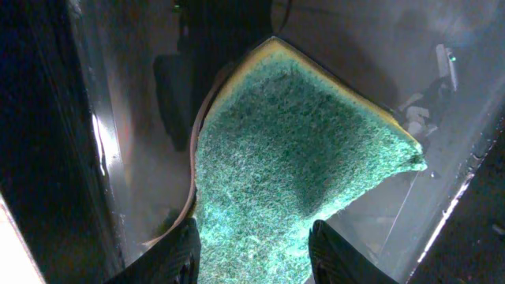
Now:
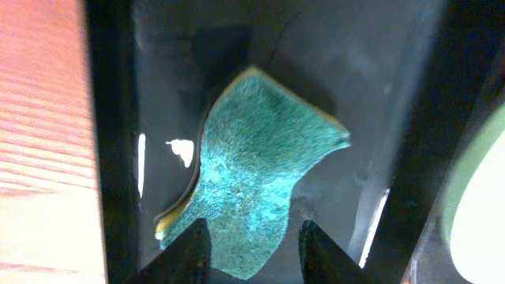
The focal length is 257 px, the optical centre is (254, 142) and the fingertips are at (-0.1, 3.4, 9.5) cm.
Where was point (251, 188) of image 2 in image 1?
[272, 230]
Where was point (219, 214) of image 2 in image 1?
[225, 260]
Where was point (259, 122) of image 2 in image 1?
[287, 139]
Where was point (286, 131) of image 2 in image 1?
[331, 151]
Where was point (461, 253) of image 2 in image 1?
out of view
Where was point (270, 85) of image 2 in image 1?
[307, 77]
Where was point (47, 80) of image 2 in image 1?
out of view
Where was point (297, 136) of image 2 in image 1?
[347, 158]
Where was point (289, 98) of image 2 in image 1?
[339, 99]
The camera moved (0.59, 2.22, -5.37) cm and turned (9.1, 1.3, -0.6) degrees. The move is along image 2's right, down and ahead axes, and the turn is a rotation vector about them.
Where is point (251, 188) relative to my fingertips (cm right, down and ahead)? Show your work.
In image 1: (272, 230)
Lens distortion: small
Without the rotation = (272, 230) rotated by (-9.1, -1.3, 0.6) degrees = (266, 279)
Disparity in y = 279 − 188 = 91 px
Pixels from centre = 279 − 142 = 137 px
Depth = (focal length × move down − pixels from centre × move ahead) ÷ disparity = (257 × 2.22 − 137 × (-5.37)) ÷ 91 = (570.54 − (-735.69)) ÷ 91 = 1306.23 ÷ 91 = 14.4 cm
Right of the camera = (x − centre x) × depth ÷ focal length = (251 − 254) × 14.4 ÷ 257 = -0.2 cm
Down from the camera = (y − centre y) × depth ÷ focal length = (188 − 142) × 14.4 ÷ 257 = 2.6 cm
Offset = (right, down, depth) − fingertips = (-0.2, 2.6, 14.4) − (-0.1, 3.4, 9.5) = (-0.1, -0.8, 4.9) cm
Between the fingers? no
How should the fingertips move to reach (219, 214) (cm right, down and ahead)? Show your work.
In image 1: (225, 260)
Lens distortion: small
Without the rotation = (225, 260) rotated by (-9.1, -1.3, 0.6) degrees = (214, 314)
Disparity in y = 314 − 214 = 100 px
Pixels from centre = 314 − 142 = 172 px
Depth = (focal length × move down − pixels from centre × move ahead) ÷ disparity = (257 × 2.22 − 172 × (-5.37)) ÷ 100 = (570.54 − (-923.64)) ÷ 100 = 1494.18 ÷ 100 = 14.9 cm
Right of the camera = (x − centre x) × depth ÷ focal length = (219 − 254) × 14.9 ÷ 257 = -2.0 cm
Down from the camera = (y − centre y) × depth ÷ focal length = (214 − 142) × 14.9 ÷ 257 = 4.2 cm
Offset = (right, down, depth) − fingertips = (-2.0, 4.2, 14.9) − (-0.1, 3.4, 9.5) = (-1.9, 0.8, 5.4) cm
Between the fingers? no
